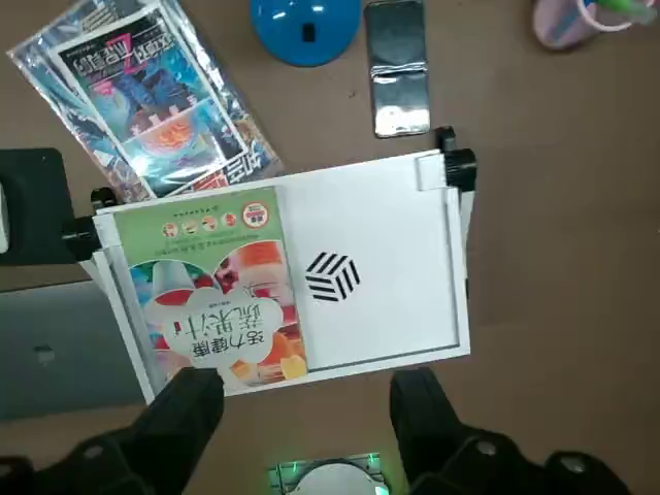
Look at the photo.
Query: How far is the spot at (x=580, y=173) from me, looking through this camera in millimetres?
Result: About 578 mm.
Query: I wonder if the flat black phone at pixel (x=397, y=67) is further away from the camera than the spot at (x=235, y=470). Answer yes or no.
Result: No
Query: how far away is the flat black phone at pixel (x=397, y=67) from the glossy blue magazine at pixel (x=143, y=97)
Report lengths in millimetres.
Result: Roughly 328 mm in a straight line.
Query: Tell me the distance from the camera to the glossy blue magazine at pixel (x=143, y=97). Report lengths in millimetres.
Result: Depth: 499 mm.
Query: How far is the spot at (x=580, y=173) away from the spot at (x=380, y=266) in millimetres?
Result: Just about 345 mm.
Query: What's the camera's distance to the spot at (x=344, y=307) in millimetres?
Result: It's 495 mm away.
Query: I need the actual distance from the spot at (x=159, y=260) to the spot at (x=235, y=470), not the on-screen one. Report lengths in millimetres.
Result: Straight line: 445 mm.
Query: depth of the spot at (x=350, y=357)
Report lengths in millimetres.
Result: It's 515 mm away.
